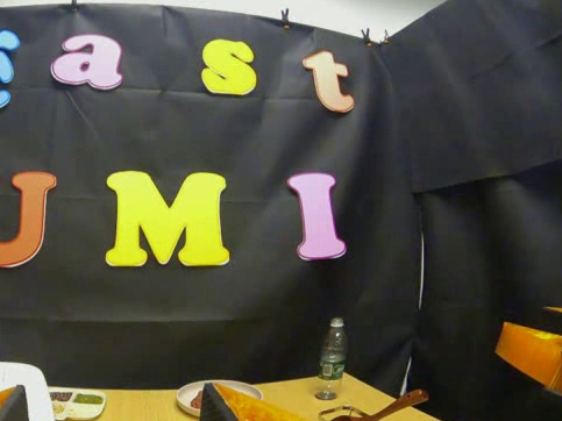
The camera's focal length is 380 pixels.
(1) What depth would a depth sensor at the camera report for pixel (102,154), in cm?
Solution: 95.3 cm
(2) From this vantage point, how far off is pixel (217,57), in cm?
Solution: 115.8 cm
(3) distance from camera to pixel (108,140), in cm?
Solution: 96.6 cm
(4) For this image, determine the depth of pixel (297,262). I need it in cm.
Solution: 113.9 cm
